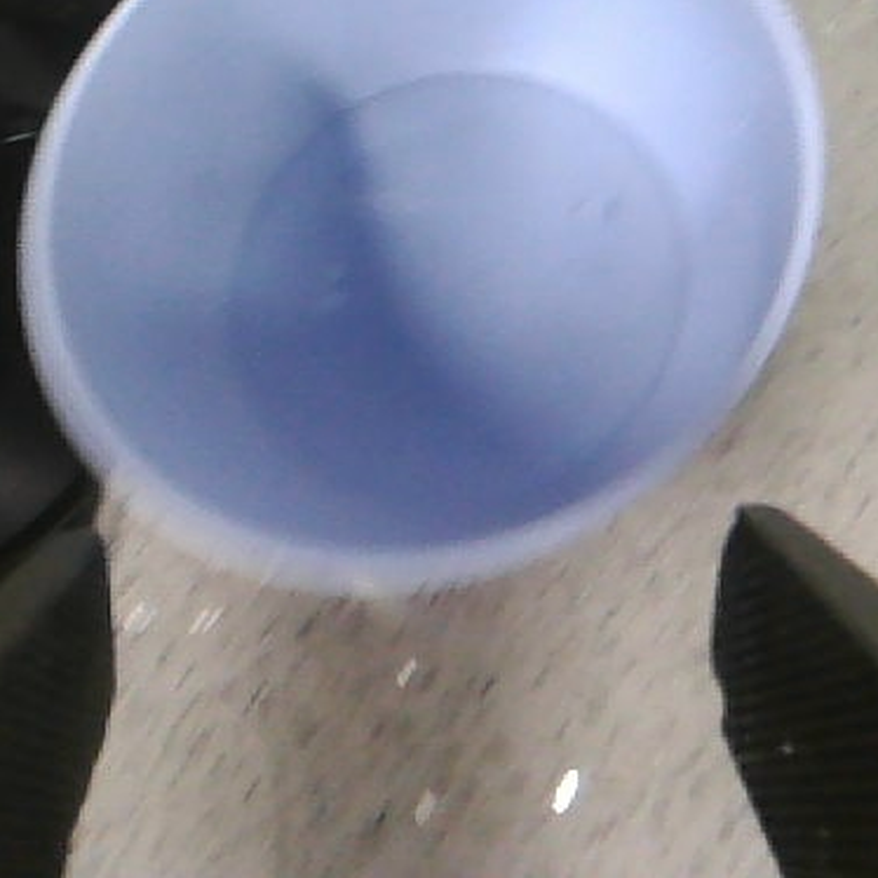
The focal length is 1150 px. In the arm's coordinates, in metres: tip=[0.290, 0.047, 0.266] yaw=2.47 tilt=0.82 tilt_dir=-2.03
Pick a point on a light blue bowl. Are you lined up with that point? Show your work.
Light blue bowl: at (428, 179)
Going straight down, the gripper lands at: (573, 715)
Offset right in the image ≈ -0.021 m
Offset up in the image ≈ 0.118 m
Image right, in the arm's axes = (cos(yaw), sin(yaw)) = (cos(2.47), sin(2.47)) = (-0.783, 0.622)
Image up, in the arm's axes = (-sin(yaw), cos(yaw)) = (-0.622, -0.783)
Move = offset right · image right + offset up · image up = -0.021 · (-0.783, 0.622) + 0.118 · (-0.622, -0.783) = (-0.057, -0.105) m
Goal = tip + move = (0.290, 0.047) + (-0.057, -0.105) = (0.233, -0.058) m
Distance to move = √((-0.057)² + (-0.105)²) = 0.119 m
Lined up (within 0.02 m)? 0.119 ≥ 0.02, so no
